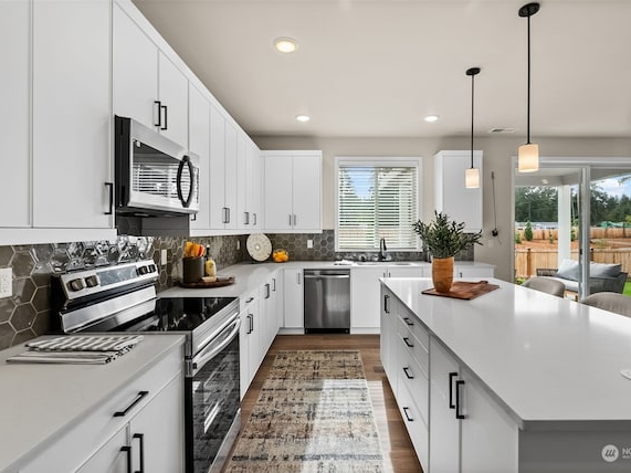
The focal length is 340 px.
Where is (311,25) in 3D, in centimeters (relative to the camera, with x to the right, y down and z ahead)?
(-2, -135, 220)

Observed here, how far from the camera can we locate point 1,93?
987 mm

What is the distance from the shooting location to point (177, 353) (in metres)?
1.48

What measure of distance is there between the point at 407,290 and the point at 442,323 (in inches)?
36.4

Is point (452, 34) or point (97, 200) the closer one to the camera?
point (97, 200)

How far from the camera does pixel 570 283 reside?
193 inches

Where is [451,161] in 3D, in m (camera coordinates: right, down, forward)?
(1.80, -0.99, 4.45)

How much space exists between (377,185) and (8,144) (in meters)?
4.31

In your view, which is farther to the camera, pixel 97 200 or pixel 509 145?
pixel 509 145

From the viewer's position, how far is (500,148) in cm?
474

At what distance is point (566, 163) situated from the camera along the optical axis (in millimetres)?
4742

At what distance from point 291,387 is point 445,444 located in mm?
1738

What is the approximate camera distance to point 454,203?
4.46 m

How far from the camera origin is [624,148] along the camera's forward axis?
15.5ft

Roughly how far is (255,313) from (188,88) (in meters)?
1.77

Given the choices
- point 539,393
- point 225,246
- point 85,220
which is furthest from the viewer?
point 225,246

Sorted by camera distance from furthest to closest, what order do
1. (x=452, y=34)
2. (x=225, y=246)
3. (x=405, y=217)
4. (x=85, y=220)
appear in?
1. (x=405, y=217)
2. (x=225, y=246)
3. (x=452, y=34)
4. (x=85, y=220)

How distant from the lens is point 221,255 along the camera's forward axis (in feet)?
13.0

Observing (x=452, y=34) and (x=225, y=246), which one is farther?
(x=225, y=246)

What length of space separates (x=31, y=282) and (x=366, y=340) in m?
3.32

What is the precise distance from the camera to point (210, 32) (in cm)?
230

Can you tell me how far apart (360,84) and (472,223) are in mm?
2504

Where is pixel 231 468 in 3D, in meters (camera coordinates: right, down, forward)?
(-0.47, 1.29, 1.94)
